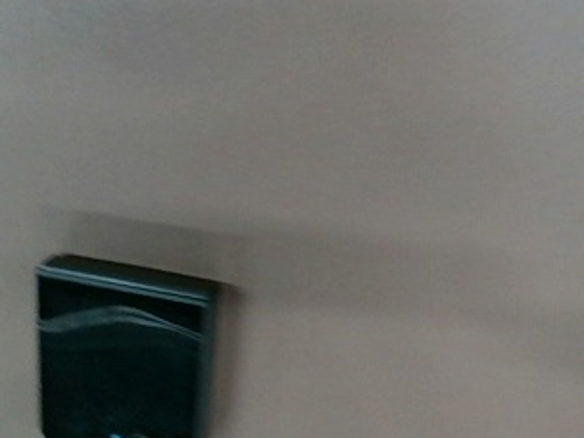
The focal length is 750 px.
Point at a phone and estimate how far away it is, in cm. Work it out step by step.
Pixel: (125, 364)
Edges: (38, 349), (213, 376)
Size in the image = sqrt((213 - 38)^2 + (376 - 349)^2) = 177 px
Actual size: about 7.2 cm
Depth = focal length * actual size / size in the image = 750 * 7.2 / 177 = 30.5 cm
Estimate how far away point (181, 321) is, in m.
0.289
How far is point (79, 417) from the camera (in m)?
0.308
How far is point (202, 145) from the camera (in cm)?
28.3
